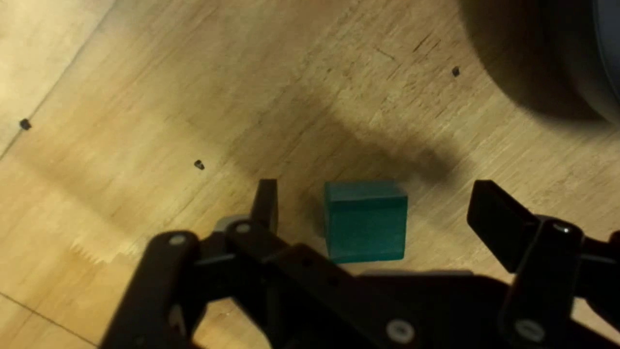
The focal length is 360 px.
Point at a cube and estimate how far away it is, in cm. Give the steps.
Location: (367, 228)
Edge pixels: (324, 222), (406, 220)
Size in the image = sqrt((406 - 324)^2 + (222 - 220)^2) = 82 px
Actual size: about 4.0 cm
Distance from the camera = focal length * actual size / size in the image = 360 * 4.0 / 82 = 17.6 cm
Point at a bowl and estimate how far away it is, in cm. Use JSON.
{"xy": [583, 68], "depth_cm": 14.6}
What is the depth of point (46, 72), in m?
0.18
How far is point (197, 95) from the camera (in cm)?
18.4
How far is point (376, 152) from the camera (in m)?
0.20
